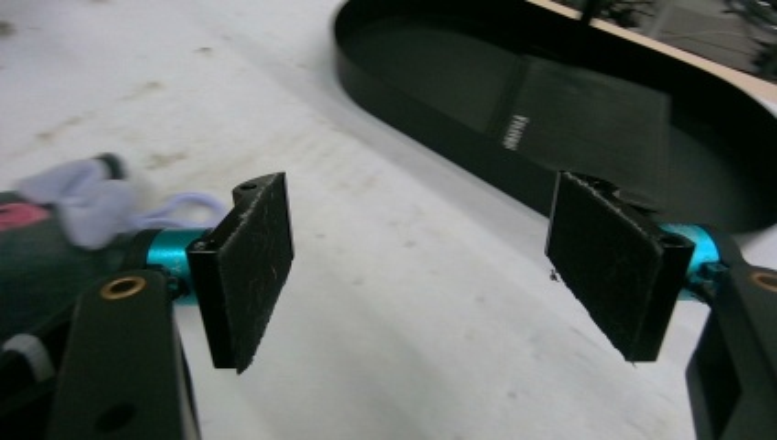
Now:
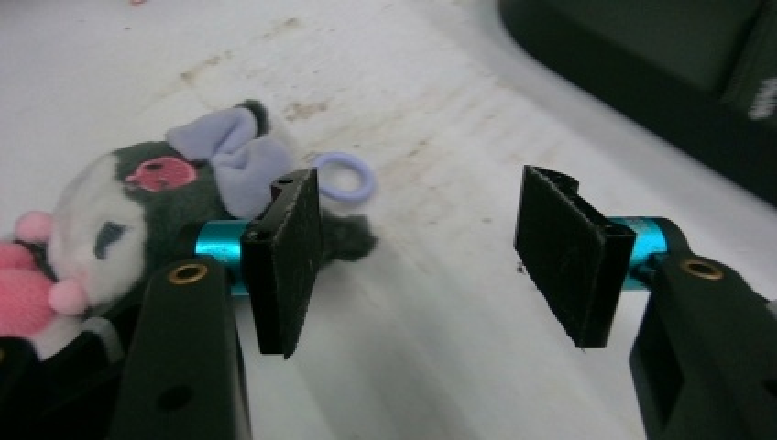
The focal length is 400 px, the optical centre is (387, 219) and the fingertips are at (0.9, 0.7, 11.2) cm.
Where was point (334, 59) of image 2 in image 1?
[193, 115]
